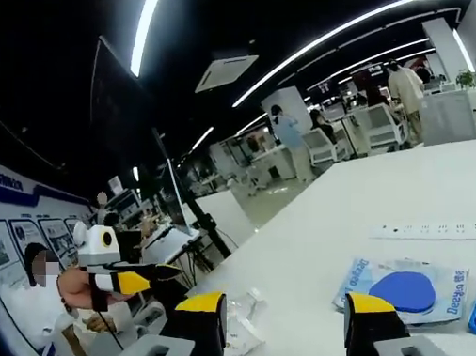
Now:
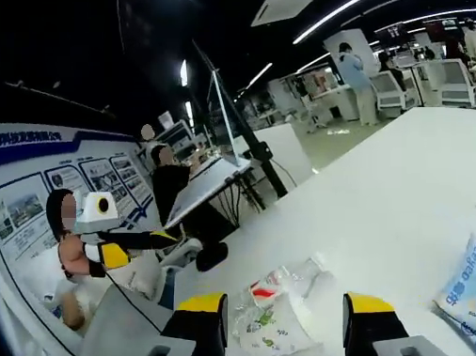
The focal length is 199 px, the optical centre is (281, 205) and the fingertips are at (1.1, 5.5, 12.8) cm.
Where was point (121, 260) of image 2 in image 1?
[138, 286]
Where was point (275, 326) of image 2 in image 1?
[230, 332]
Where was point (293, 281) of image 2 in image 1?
[237, 308]
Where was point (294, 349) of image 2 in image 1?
[247, 348]
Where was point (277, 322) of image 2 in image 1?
[229, 331]
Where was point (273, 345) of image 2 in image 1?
[230, 346]
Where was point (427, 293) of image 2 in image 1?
[330, 299]
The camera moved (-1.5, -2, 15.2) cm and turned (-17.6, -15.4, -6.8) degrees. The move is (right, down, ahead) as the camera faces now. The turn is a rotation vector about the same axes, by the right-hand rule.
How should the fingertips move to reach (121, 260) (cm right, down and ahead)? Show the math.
Match in image 1: (138, 286)
Lens distortion: too large to triangulate
Depth by eye ~ 16.2 cm
Right of the camera ~ -17.8 cm
Down from the camera ~ 6.2 cm
From the fingertips = (right, down, depth) - fingertips = (-17.8, 6.2, 16.2) - (1.1, 5.5, 12.8) = (-18.9, 0.7, 3.4) cm
Would the fingertips close on that exact spot? no
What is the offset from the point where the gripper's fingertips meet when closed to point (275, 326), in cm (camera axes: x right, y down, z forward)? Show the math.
Match in image 1: (230, 332)
Lens distortion: too large to triangulate
Depth by eye ~ 18.5 cm
Right of the camera ~ -0.7 cm
Down from the camera ~ 13.1 cm
From the fingertips = (right, down, depth) - fingertips = (-0.7, 13.1, 18.5) - (1.1, 5.5, 12.8) = (-1.8, 7.6, 5.7) cm
Would the fingertips close on that exact spot? no
